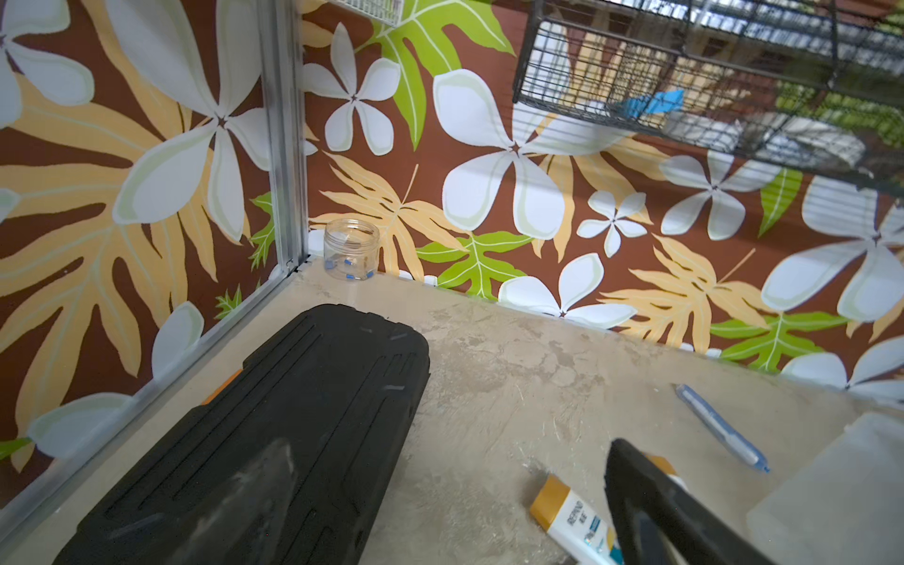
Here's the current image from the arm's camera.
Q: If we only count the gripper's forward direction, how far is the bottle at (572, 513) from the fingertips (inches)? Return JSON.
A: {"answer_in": 3.4}
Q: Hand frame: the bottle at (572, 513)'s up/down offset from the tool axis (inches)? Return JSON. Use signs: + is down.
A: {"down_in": 7.3}
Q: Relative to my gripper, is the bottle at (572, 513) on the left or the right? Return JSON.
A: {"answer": "right"}
